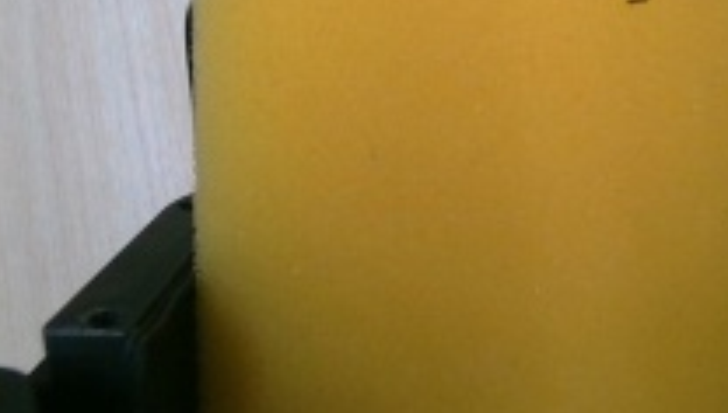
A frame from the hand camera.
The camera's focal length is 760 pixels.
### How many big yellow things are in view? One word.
One

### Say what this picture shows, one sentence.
A close-up of a plain yellow-orange object next to a black mechanical part, against a light wood-grain background.

### Now determine: pixel (x=477, y=89) or pixel (x=138, y=141), which is farther from the camera?
Between pixel (x=477, y=89) and pixel (x=138, y=141), the greater distance from the camera belongs to pixel (x=138, y=141).

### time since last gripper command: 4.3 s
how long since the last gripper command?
4.3 s

### Please tell me the depth of the sponge seen at (x=554, y=103) as seen from the camera.
Relative to the camera, the sponge seen at (x=554, y=103) sits at a depth of 5.8 centimetres.

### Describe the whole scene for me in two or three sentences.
A yellow-orange surface with a fine texture, possibly a sponge, fills most of the frame and gets darker toward the bottom. At the lower left there's a black part with a small hole in it, probably part of the gripper. Behind them is a pale surface with a faint wood-like grain.

### Along the viewing direction, how far away is pixel (x=96, y=8)?
In camera coordinates, pixel (x=96, y=8) has a depth of 17.4 centimetres.

